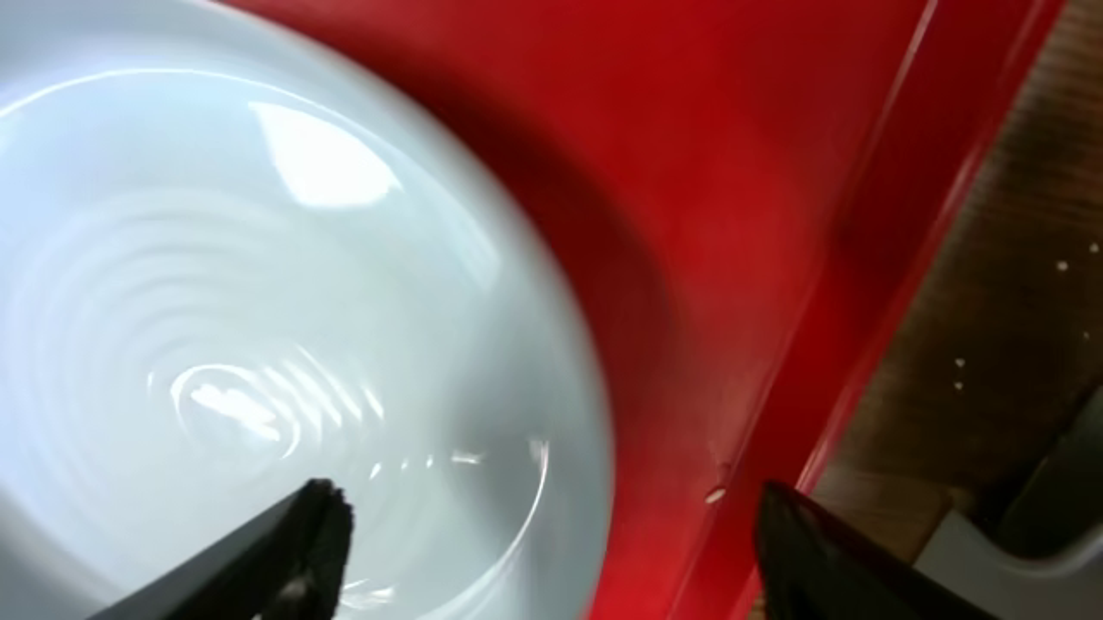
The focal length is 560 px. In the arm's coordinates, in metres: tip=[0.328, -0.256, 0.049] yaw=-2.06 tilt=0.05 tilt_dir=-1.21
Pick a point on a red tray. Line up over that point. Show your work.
Red tray: at (733, 143)
Going straight down, the gripper lands at: (541, 354)
Error right in the picture ≈ 0.043 m
Error up in the picture ≈ 0.053 m
Picture right, in the arm's axes = (cos(yaw), sin(yaw)) = (cos(-2.06), sin(-2.06)) = (-0.470, -0.883)
Picture up, in the arm's axes = (-sin(yaw), cos(yaw)) = (0.883, -0.470)
Move = error right · picture right + error up · picture up = 0.043 · (-0.470, -0.883) + 0.053 · (0.883, -0.470) = (0.027, -0.063) m
New position = tip + move = (0.328, -0.256) + (0.027, -0.063) = (0.355, -0.319) m
Length of the move = √(0.027² + (-0.063)²) = 0.069 m
Lined up before moving (within 0.02 m)? 0.069 ≥ 0.02, so no
